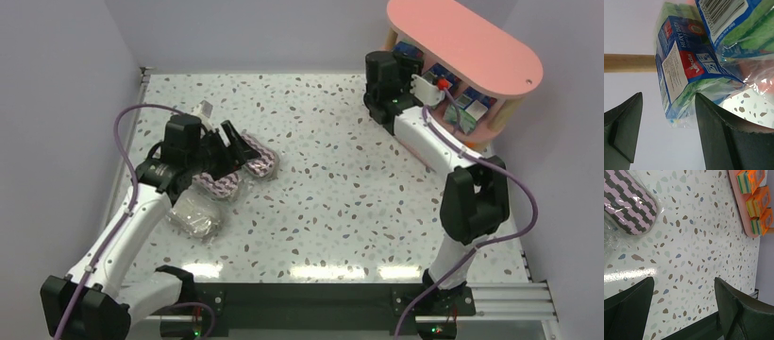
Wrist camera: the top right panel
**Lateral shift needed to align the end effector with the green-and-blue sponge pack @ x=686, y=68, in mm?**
Right 15 mm

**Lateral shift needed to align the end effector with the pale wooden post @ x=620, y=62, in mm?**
Left 73 mm

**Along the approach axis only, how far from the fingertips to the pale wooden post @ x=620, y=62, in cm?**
Around 8.4 cm

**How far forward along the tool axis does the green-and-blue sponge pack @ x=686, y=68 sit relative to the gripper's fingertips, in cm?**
Around 0.6 cm

